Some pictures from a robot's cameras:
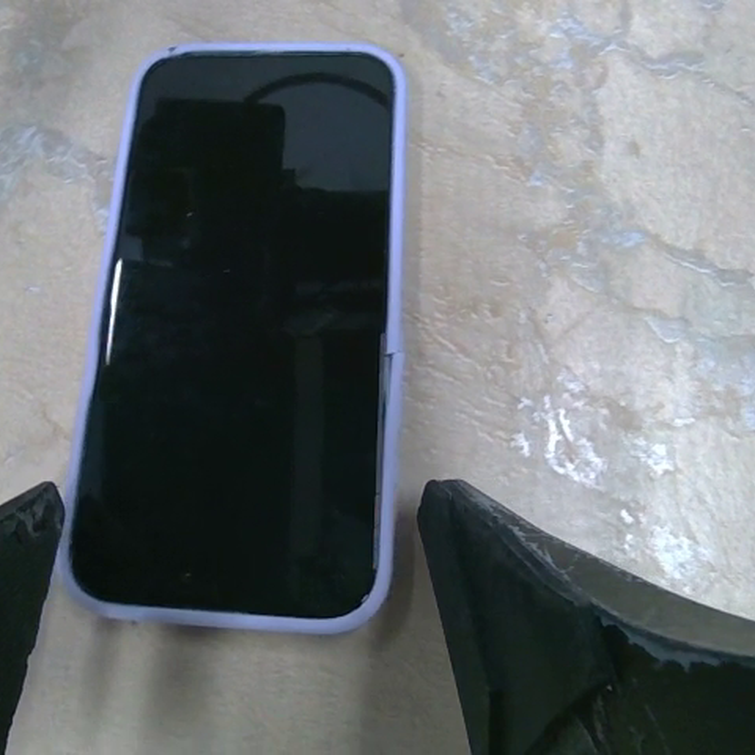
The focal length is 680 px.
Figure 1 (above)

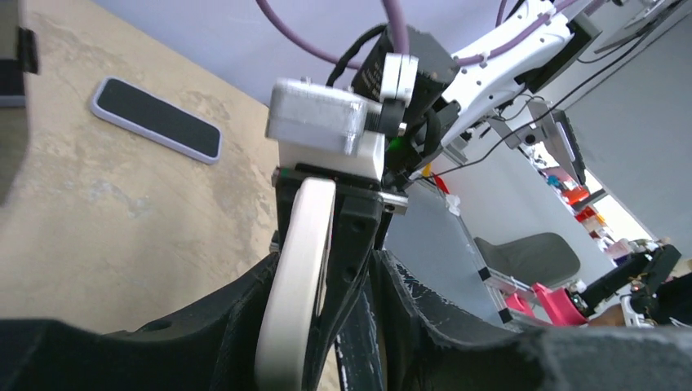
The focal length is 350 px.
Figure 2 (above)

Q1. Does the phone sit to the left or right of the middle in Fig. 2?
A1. Left

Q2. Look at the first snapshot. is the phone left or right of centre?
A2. Left

